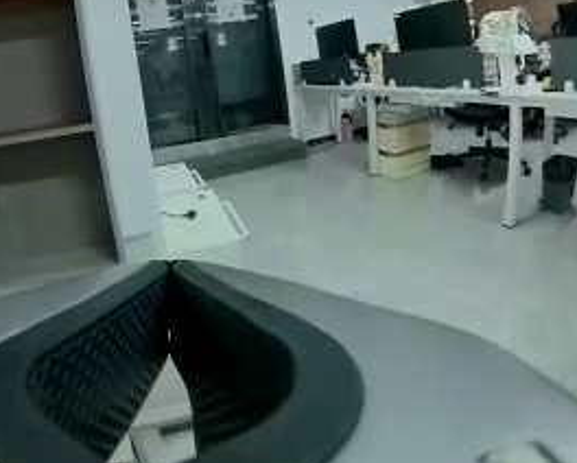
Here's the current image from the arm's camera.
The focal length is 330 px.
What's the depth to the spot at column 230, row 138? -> Looks like 3.47 m.
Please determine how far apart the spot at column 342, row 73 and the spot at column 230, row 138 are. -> It comes to 1.36 m.
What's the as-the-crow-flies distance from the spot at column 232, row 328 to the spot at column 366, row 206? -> approx 2.52 m
